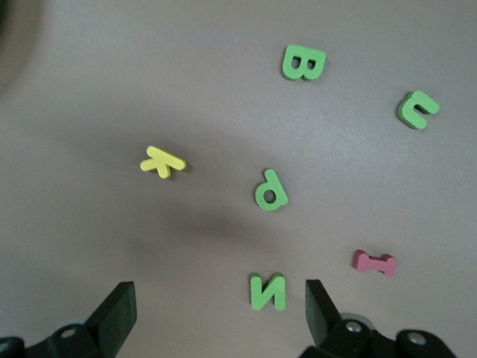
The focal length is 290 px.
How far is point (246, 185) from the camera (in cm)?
24.2
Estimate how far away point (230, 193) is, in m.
0.24
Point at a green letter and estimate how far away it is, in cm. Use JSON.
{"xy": [276, 287], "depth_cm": 24.6}
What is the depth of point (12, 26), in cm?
23.6
